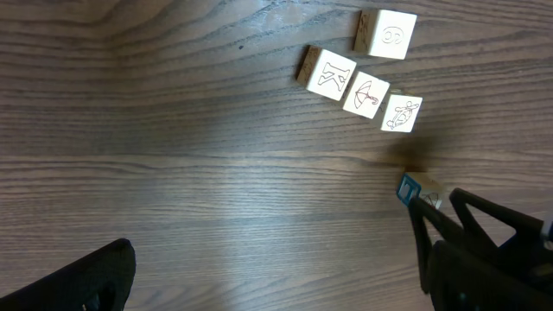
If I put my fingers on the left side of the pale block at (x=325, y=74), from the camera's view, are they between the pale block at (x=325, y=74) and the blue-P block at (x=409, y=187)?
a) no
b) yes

a

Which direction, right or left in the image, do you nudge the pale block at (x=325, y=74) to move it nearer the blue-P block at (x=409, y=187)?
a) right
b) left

a

